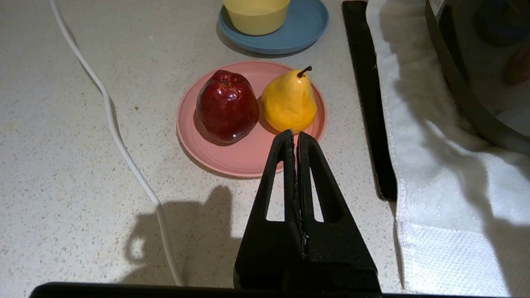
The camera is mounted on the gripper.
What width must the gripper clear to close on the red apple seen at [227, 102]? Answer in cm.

about 6.9 cm

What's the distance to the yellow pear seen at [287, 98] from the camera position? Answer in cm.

about 31.4 cm

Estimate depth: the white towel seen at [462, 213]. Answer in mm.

about 302 mm

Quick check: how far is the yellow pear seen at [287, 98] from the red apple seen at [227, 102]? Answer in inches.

about 2.8 in

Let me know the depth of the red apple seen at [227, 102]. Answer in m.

about 0.297 m

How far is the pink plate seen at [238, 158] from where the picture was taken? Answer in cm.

about 34.4 cm

